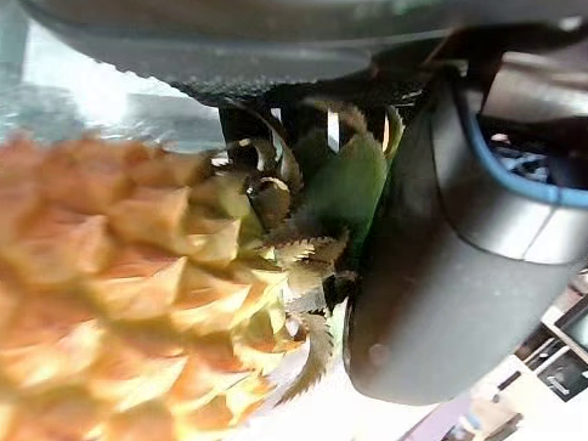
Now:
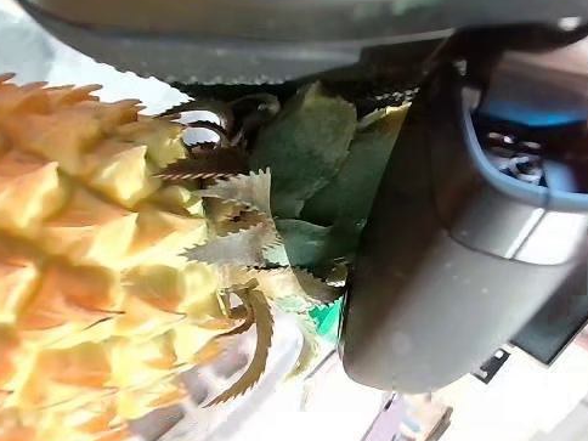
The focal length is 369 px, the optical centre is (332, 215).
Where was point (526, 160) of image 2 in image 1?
on the gripper
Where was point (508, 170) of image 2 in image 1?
on the gripper
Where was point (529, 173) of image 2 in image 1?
on the gripper
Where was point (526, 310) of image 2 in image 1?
on the gripper
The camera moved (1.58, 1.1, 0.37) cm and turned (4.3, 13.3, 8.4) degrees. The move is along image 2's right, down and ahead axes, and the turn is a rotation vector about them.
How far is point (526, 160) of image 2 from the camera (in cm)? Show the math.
Same point in image 1: it moves with the camera, so can't triangulate
Depth ~ 5.2 cm
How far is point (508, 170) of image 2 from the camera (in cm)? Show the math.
Same point in image 1: it moves with the camera, so can't triangulate
Depth ~ 5.1 cm
